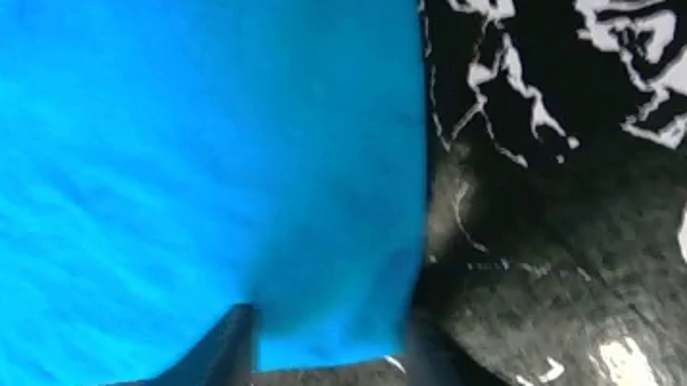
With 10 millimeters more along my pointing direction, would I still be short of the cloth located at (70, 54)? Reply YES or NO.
YES

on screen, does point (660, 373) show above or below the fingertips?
Below

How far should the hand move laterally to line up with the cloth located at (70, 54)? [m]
Left by 0.045 meters

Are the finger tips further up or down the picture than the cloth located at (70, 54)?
Down

